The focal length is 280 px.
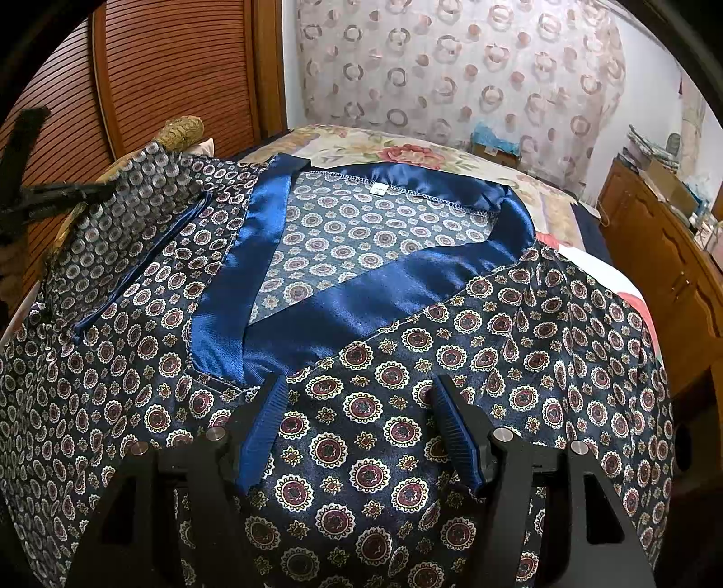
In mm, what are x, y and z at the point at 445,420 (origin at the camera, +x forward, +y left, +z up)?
(94, -33, -42)

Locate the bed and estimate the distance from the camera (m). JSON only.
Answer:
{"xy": [407, 149], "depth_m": 0.878}

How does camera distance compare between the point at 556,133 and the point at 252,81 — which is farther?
the point at 556,133

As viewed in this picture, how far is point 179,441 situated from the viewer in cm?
9.5

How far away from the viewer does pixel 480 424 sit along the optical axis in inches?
3.04

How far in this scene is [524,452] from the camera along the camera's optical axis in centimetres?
6.0

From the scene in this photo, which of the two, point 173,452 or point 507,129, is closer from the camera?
point 173,452

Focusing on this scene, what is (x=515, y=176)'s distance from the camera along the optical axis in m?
0.85

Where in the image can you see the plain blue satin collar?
(362, 312)

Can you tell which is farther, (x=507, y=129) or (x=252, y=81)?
(x=507, y=129)

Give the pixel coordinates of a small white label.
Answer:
(378, 190)

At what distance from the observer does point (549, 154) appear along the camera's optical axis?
1278mm

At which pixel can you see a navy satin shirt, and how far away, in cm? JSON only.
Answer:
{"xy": [362, 452], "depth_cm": 10.0}

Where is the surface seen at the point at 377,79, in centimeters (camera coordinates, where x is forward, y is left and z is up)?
(138.6, -13.8, 152.2)

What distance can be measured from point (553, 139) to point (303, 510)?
2.06 meters

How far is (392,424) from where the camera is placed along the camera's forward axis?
0.11 metres

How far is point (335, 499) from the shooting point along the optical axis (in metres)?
0.09

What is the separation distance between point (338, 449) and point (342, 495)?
0.065 ft

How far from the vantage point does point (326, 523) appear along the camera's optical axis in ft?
0.27

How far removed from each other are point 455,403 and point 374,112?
203.5cm

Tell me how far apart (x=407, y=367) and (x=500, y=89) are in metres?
1.94
